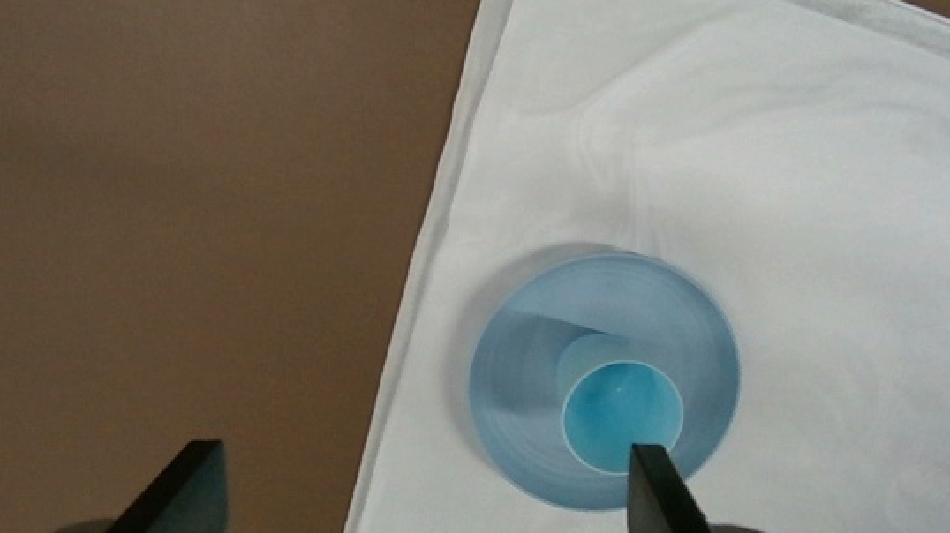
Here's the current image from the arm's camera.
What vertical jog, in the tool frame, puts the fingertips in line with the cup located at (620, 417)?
down: 9.7 cm
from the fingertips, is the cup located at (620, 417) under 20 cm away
no
